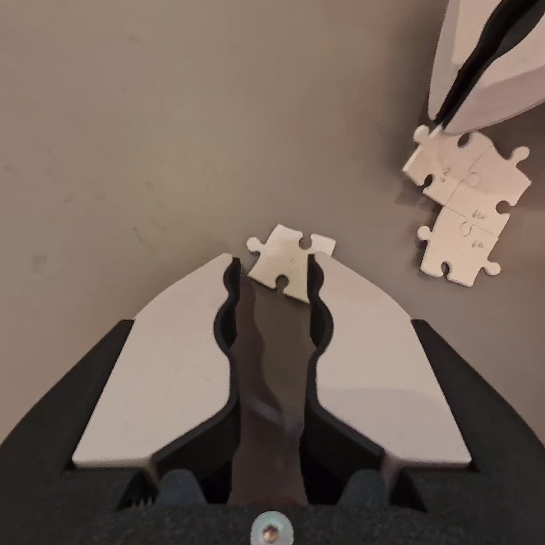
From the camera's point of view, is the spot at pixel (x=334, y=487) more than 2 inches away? yes
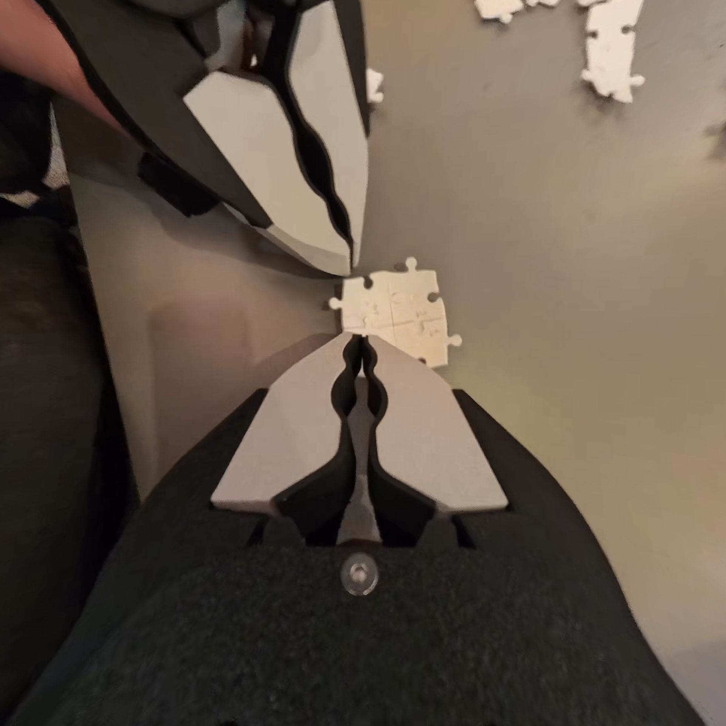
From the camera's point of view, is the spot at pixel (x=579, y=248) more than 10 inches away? no
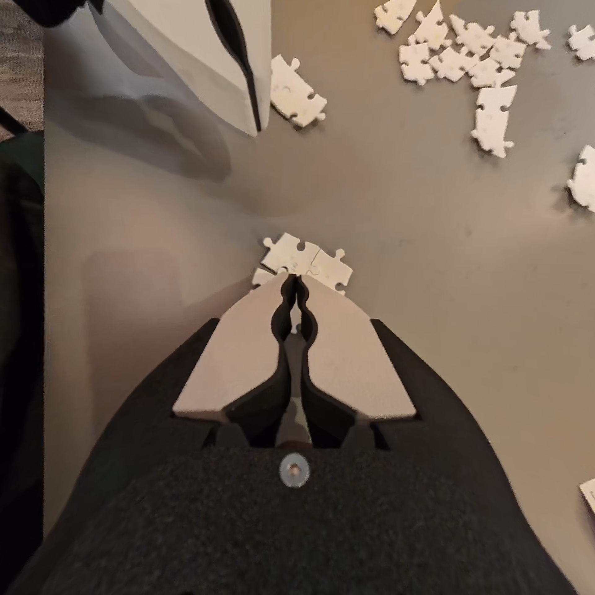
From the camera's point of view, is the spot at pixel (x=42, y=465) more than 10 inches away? no
